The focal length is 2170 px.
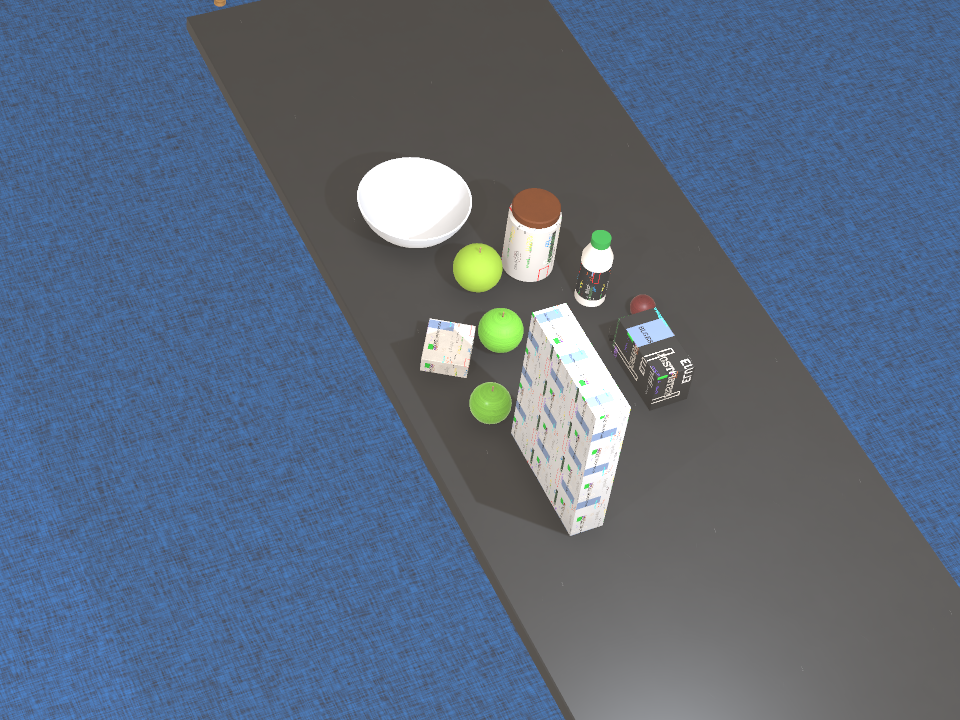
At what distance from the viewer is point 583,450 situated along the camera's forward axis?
2927 millimetres

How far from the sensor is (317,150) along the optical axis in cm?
350.3

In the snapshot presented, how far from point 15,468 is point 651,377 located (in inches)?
58.99

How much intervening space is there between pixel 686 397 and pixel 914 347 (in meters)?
1.45

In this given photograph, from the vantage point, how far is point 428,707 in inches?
153.15

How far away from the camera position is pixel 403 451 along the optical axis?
4253mm

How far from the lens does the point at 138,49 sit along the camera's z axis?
4.91m

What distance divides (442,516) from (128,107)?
127.6cm

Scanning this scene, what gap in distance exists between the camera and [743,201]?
4.79 meters

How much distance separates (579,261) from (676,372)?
12.41 inches

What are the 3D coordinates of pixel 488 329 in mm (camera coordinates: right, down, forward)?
(13, -45, 3225)

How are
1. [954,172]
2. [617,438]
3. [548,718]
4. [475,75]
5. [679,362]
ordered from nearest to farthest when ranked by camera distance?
[617,438] → [679,362] → [475,75] → [548,718] → [954,172]

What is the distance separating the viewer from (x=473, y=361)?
3.25m

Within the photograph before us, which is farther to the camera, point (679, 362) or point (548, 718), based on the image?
point (548, 718)

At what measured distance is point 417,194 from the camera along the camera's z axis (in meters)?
3.44

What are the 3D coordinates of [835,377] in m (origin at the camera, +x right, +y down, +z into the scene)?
(0.736, 0.036, 4.483)

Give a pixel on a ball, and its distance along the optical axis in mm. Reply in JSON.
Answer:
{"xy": [641, 303], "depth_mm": 3307}

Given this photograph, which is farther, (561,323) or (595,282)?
(595,282)
